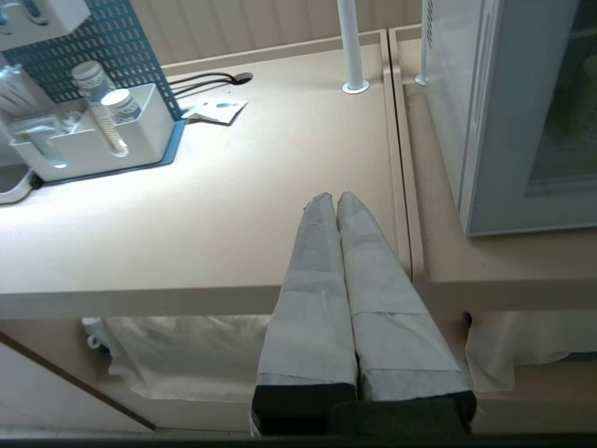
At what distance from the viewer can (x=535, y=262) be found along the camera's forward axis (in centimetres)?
52.3

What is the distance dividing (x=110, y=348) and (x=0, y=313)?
34.6cm

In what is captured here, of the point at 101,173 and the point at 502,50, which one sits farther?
the point at 101,173

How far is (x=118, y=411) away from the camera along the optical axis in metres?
1.222

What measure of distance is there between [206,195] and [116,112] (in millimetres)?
239

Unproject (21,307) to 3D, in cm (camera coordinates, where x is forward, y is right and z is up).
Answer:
(73.7, -50.7, -15.2)

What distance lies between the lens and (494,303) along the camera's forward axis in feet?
1.874

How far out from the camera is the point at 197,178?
0.790 metres

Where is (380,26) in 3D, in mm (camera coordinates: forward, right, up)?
(1006, 204, 489)

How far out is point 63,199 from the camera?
0.848 m

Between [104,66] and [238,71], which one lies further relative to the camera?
[238,71]

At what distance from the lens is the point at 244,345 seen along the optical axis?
97.8cm

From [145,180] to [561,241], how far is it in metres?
0.732

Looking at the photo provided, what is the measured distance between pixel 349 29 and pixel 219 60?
0.433 m

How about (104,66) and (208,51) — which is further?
(208,51)

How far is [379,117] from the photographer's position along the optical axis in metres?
0.804

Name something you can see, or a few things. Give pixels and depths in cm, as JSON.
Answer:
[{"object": "white boxy mini fridge", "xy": [456, 112], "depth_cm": 52.9}]

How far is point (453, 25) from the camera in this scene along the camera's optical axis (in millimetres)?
481
